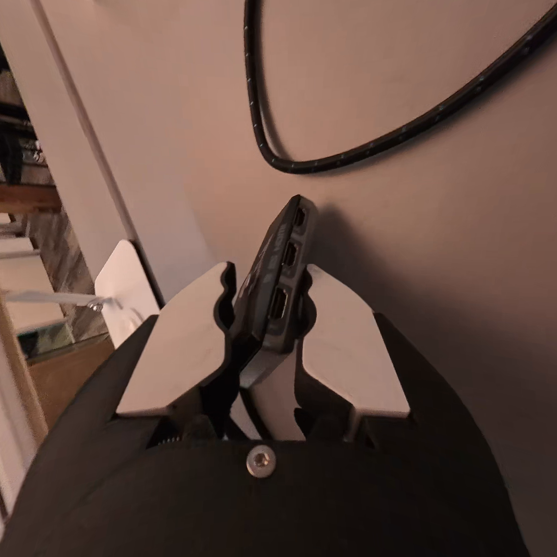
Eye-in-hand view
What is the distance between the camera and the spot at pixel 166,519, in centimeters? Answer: about 4 centimeters
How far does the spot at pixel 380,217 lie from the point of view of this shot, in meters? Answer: about 0.14 meters
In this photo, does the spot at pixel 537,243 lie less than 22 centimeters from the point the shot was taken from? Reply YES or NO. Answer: YES
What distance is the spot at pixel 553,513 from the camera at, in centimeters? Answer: about 12 centimeters
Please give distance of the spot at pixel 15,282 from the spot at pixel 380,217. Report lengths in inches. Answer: about 168 inches
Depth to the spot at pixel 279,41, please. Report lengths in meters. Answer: about 0.15 meters
